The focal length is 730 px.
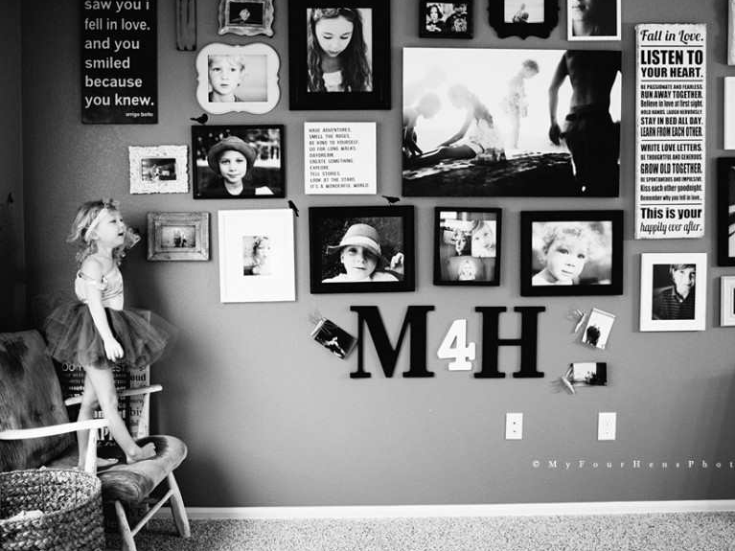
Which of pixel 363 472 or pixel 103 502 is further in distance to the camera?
pixel 363 472

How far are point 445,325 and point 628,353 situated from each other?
0.78 m

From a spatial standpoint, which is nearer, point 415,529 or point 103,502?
point 103,502

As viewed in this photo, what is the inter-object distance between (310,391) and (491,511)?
36.0 inches

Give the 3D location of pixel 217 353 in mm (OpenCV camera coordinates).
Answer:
(-619, 319, 2999)

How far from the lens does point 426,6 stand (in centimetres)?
288

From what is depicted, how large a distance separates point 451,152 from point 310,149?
0.57m

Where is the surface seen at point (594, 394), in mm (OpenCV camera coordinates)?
(953, 498, 3043)

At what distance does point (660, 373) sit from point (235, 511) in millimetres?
1872

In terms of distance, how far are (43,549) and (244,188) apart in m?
1.48

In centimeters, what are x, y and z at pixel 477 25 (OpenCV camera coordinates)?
(45, -101, 292)

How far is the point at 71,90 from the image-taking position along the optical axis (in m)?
2.90

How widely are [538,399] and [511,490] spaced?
0.40 m

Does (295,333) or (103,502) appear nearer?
(103,502)

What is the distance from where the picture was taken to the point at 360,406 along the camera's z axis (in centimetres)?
303

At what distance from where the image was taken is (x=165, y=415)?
301 cm

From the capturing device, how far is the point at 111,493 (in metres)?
2.35

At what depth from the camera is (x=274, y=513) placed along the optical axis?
3.05 m

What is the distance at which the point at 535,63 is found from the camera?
291 cm

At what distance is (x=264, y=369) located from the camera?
3006mm

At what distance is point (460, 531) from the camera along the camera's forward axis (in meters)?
2.93
